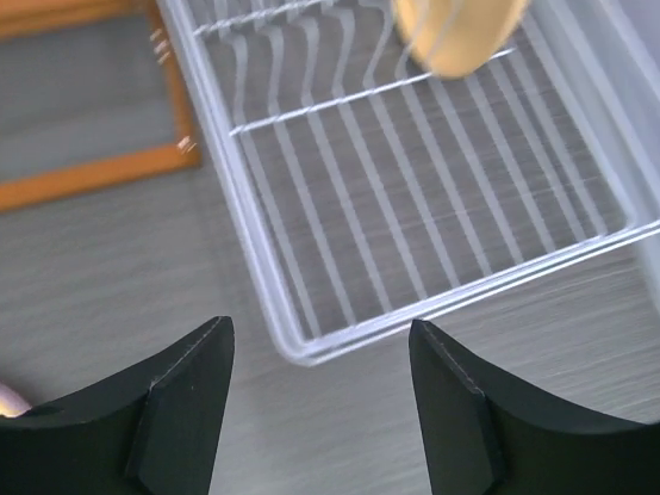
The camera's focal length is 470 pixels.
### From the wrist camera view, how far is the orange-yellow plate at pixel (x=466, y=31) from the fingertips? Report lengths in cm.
approx. 33.7 cm

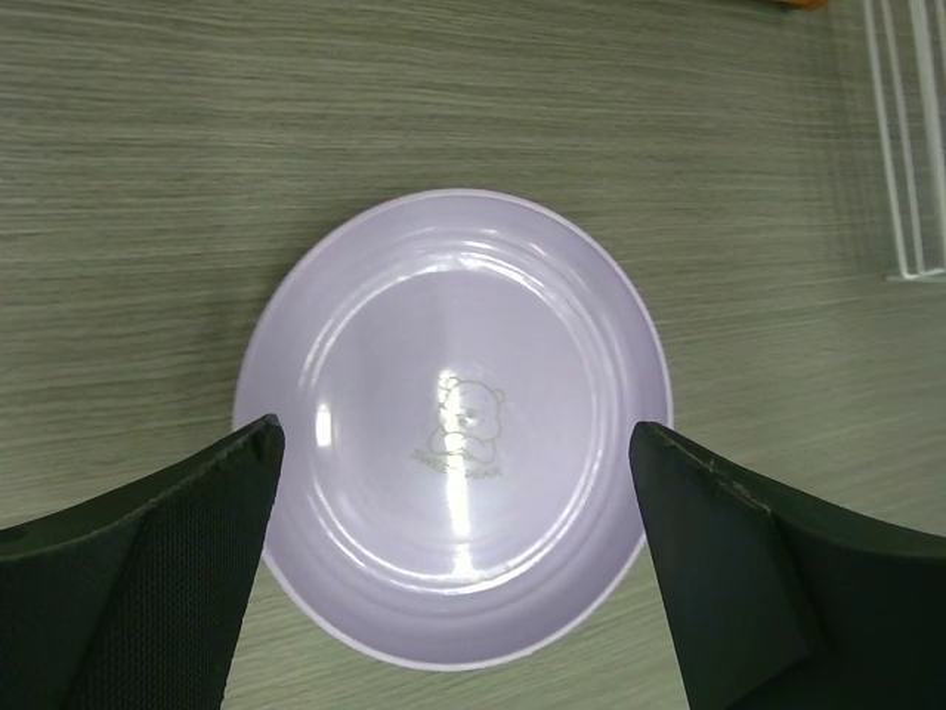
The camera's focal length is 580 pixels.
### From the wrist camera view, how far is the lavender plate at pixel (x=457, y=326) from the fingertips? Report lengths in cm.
approx. 12.2 cm

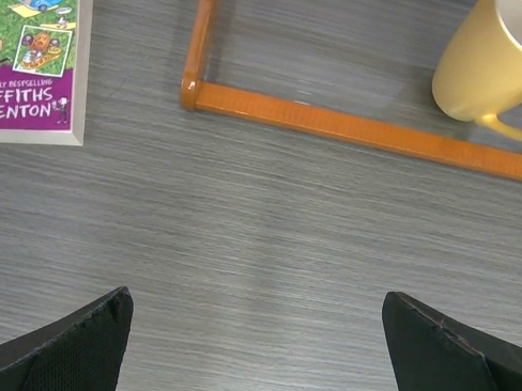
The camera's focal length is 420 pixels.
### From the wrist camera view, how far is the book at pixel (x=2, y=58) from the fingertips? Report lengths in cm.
approx. 30.4 cm

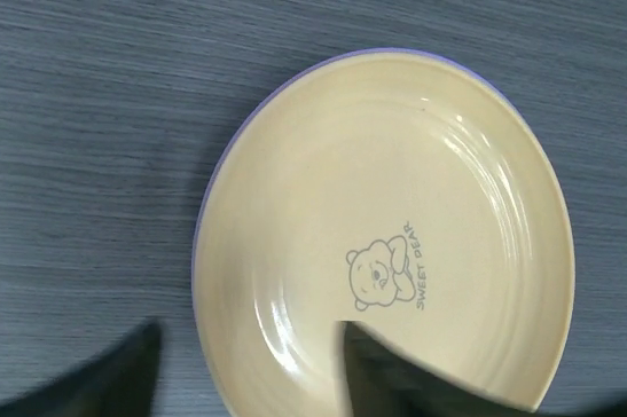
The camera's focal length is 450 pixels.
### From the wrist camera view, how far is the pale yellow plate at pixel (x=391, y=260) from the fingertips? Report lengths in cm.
approx. 10.1 cm

